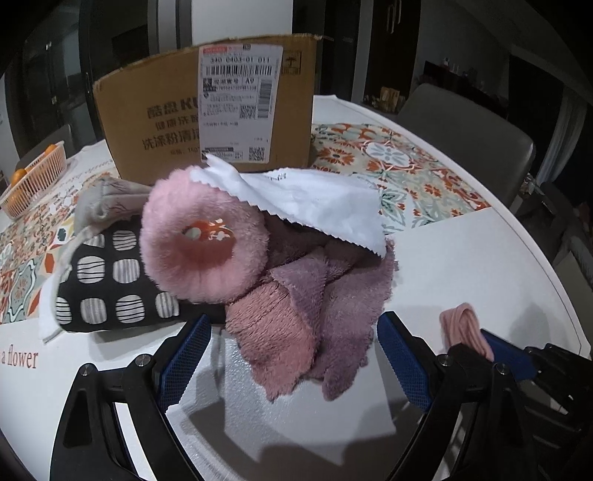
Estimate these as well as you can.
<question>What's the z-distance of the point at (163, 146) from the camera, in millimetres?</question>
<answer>194 mm</answer>
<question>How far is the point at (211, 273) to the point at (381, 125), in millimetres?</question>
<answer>460 mm</answer>
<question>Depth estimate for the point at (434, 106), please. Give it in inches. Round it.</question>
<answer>15 in</answer>
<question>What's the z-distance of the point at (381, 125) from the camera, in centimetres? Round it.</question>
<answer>40 cm</answer>
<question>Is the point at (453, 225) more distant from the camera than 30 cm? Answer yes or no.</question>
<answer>no</answer>
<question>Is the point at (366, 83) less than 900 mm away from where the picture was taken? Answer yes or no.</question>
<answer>no</answer>
